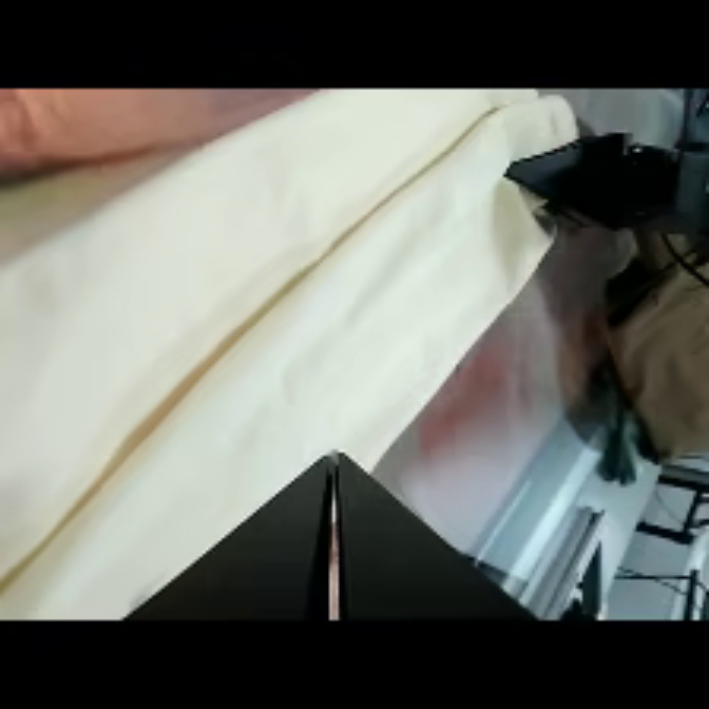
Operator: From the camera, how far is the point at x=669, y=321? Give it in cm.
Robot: It's roughly 72.9 cm from the lens.
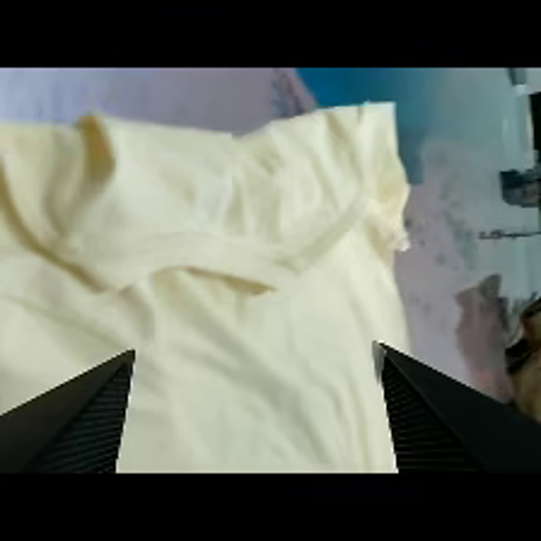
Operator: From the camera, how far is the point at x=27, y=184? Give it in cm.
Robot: It's roughly 29.0 cm from the lens.
